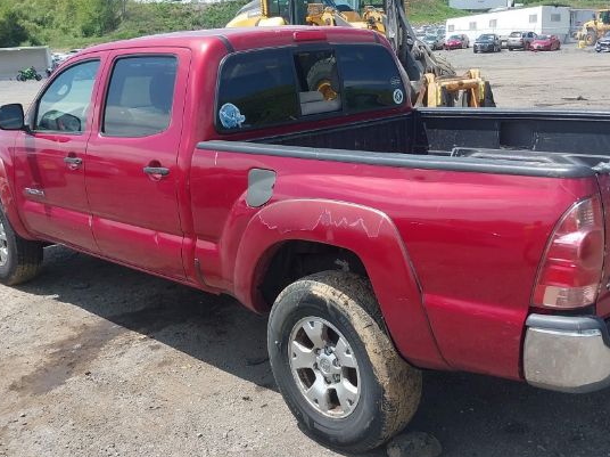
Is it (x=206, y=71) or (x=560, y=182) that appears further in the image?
(x=206, y=71)

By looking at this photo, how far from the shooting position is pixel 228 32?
176 inches

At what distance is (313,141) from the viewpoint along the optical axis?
15.3 ft

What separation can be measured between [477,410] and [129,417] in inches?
74.5

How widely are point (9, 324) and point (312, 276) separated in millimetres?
3048

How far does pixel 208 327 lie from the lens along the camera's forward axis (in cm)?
537

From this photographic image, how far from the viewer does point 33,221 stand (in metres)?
5.71

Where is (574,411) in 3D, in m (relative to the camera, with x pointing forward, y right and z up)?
(3.92, 1.40, -0.96)

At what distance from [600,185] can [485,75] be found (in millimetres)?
30575

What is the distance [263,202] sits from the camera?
3.71 metres

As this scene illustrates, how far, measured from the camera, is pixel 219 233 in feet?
13.3

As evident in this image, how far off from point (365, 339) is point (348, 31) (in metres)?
2.42

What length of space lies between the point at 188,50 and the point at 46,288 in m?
3.05

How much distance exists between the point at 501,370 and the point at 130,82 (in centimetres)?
291

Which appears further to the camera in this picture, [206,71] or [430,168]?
[206,71]

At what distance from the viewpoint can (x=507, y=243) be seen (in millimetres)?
2804

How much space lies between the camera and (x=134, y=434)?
4.01m

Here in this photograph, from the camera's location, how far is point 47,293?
6.34 m

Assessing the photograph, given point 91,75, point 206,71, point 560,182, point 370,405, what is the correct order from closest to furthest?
1. point 560,182
2. point 370,405
3. point 206,71
4. point 91,75

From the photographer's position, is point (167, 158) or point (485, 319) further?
point (167, 158)

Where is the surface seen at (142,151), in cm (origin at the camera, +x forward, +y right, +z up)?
(442, -94, 45)

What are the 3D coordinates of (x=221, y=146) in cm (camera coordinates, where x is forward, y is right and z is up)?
(397, -44, 43)

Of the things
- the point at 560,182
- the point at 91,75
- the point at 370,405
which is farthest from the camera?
the point at 91,75
